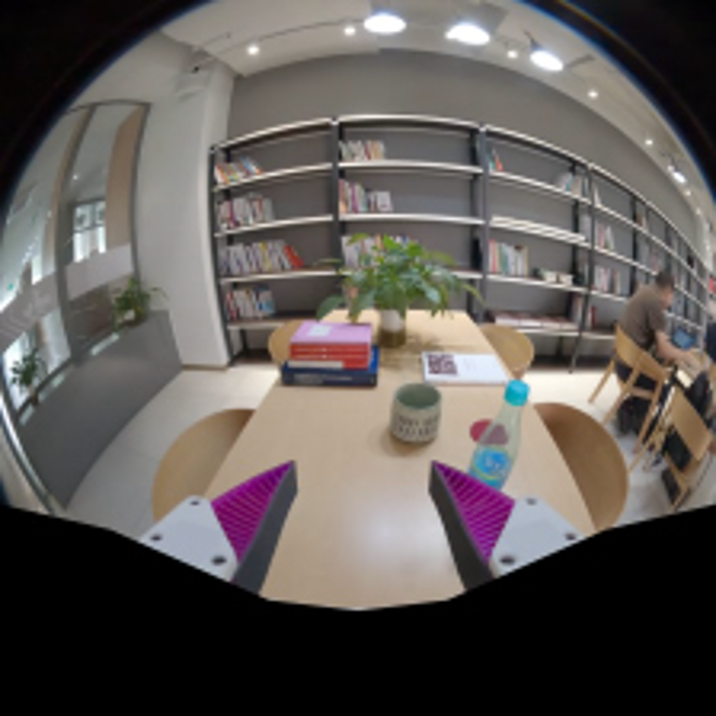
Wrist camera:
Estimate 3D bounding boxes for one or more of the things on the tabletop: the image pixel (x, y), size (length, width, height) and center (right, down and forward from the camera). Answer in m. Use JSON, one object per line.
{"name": "clear plastic bottle", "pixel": [493, 458], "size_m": [0.056, 0.036, 0.222], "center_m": [0.176, 0.145, 0.322]}

